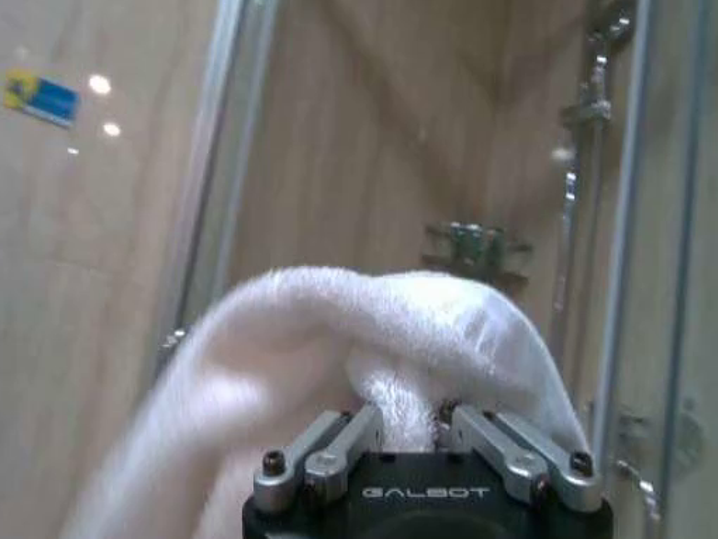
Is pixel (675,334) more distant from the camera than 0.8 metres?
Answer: No
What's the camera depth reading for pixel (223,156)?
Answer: That's 0.706 metres.
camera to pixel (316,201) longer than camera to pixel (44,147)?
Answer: Yes
